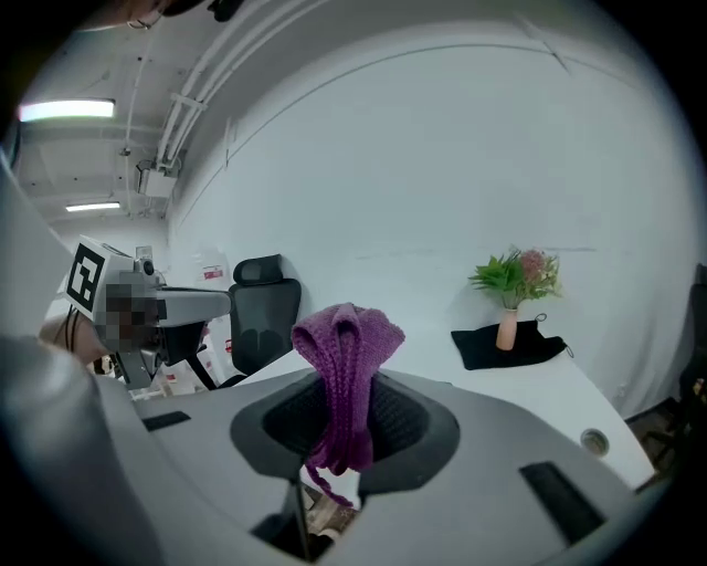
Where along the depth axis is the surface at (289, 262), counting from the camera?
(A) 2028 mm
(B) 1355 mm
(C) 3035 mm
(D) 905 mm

D

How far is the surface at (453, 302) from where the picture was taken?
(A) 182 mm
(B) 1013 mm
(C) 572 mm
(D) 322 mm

C

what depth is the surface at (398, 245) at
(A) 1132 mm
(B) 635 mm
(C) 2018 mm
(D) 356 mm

B

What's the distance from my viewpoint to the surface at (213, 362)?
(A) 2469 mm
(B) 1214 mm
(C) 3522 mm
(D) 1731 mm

B

